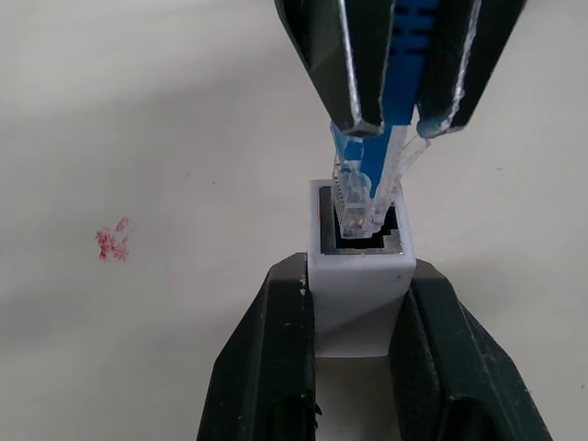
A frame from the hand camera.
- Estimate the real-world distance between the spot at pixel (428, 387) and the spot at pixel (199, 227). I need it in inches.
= 3.0
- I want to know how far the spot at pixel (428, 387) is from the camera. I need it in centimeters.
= 6.2
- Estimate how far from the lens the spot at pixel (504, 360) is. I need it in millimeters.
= 65
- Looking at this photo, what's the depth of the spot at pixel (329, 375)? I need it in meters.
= 0.088
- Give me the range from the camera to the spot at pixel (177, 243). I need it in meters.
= 0.116
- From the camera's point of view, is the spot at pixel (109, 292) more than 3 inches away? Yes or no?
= yes
